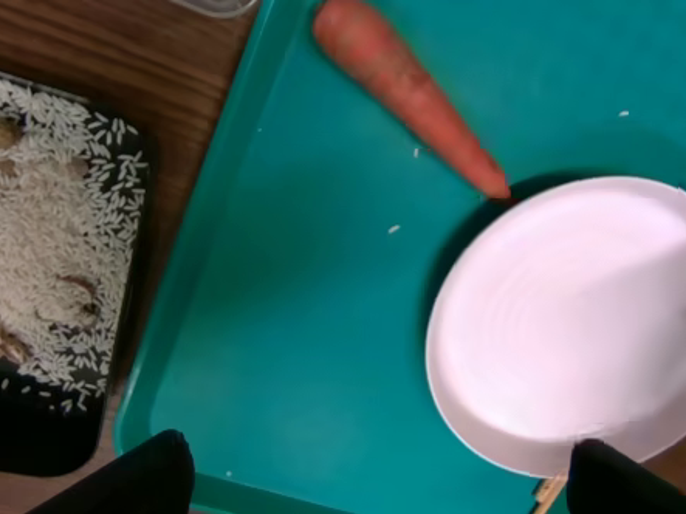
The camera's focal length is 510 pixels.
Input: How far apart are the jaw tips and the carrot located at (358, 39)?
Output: It measures 7.3 in.
